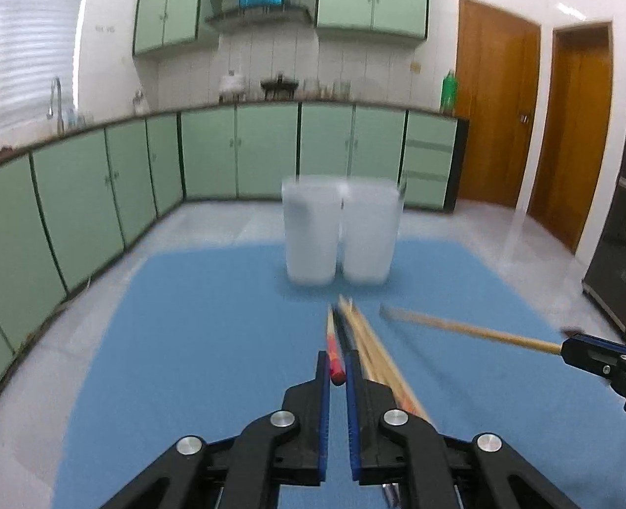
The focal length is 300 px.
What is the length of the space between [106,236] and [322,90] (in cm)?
170.4

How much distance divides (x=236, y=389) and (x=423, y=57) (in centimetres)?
270.7

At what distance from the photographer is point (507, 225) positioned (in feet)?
6.885

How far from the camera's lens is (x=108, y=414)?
0.204m

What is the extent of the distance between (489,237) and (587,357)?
2031mm

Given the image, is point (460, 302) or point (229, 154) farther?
point (229, 154)

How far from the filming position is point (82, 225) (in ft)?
3.772

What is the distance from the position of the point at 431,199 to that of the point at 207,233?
1.581m

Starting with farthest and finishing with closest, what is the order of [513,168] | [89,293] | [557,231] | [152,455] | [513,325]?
[513,168], [557,231], [89,293], [513,325], [152,455]

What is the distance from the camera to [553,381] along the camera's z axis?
23.2 centimetres

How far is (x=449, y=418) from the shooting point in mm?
216

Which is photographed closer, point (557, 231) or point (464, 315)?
point (464, 315)

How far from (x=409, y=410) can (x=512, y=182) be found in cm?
300.5

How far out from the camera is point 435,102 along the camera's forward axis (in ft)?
7.243

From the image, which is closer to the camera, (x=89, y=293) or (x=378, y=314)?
(x=378, y=314)

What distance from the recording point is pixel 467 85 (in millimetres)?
2077

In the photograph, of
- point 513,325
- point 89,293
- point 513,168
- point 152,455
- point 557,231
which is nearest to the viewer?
point 152,455

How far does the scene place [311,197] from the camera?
1.113ft

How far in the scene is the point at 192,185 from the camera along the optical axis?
2240 mm

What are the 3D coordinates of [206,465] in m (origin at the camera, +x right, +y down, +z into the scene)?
(-0.029, 0.053, 0.060)

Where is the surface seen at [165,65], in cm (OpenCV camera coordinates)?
(-141.0, -180.1, 219.6)

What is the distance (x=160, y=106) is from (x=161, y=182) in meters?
1.130

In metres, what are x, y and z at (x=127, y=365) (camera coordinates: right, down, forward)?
(-0.199, 0.111, 0.260)
